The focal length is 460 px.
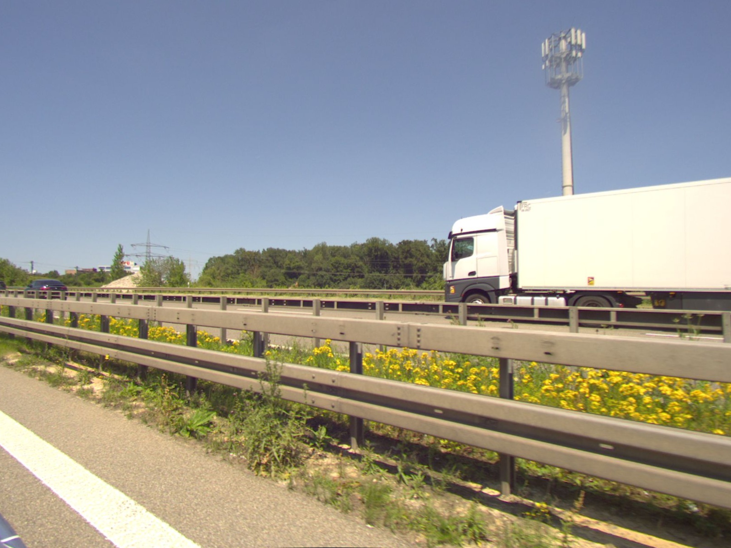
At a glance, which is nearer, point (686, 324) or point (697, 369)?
point (697, 369)

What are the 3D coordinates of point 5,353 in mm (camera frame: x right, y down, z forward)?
(-7565, 1621, 9072)

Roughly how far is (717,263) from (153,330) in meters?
14.1

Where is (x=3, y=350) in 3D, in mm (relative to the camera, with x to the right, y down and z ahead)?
(-7697, 1594, 9186)

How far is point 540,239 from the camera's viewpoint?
15198 mm

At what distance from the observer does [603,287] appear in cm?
1408

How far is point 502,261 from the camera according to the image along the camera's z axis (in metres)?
16.0

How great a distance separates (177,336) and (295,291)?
2776cm

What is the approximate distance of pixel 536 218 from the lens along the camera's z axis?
15.3 m

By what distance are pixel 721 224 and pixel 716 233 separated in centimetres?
22

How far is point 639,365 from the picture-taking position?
257 cm

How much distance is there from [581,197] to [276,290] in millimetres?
34078

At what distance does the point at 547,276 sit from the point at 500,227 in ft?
7.47

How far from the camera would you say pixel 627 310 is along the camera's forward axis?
16.6ft

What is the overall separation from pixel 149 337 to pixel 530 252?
38.7 ft

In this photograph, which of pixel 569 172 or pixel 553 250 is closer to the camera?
pixel 553 250

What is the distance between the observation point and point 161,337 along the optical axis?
9.83 meters

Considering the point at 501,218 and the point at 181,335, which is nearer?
the point at 181,335

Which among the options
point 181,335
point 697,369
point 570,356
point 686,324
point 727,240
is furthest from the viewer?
point 727,240

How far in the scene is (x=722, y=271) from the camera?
12442 millimetres

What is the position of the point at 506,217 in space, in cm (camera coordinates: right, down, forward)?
(481, -188, 1602)

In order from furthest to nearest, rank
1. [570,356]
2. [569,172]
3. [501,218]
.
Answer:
[569,172]
[501,218]
[570,356]

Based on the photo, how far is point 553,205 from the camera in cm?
1500
